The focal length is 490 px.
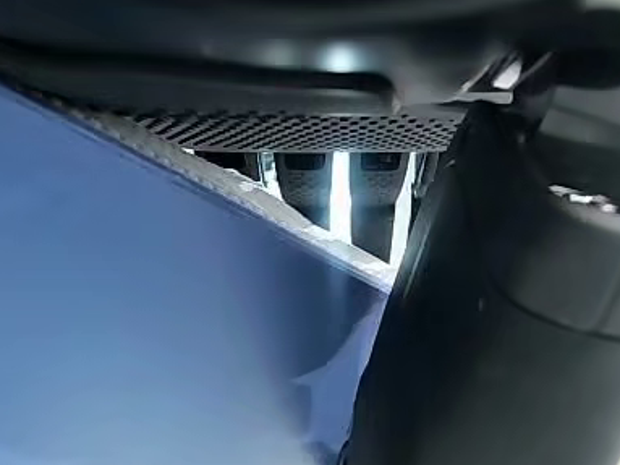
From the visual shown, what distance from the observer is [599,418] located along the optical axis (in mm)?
60

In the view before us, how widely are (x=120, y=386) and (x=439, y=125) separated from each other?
0.087 metres

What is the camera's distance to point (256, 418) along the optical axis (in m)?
0.116

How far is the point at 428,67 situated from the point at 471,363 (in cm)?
3.9

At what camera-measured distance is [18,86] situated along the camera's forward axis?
76 millimetres

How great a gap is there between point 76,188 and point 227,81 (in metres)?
0.035

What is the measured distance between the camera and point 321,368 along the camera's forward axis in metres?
0.110

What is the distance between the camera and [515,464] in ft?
0.225

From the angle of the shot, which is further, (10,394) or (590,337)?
(10,394)

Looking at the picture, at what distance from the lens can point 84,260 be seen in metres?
0.093

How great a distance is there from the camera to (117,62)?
6.5 cm

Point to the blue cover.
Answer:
[5, 366]

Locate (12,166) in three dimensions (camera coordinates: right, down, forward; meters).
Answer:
(-0.046, -0.010, 0.081)

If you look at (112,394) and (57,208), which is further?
(112,394)

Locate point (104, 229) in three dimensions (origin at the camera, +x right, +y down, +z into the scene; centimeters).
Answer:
(-3.5, -0.1, 8.8)

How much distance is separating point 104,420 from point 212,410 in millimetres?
25

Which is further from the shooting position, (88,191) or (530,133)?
(88,191)

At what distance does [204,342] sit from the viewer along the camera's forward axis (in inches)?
4.17
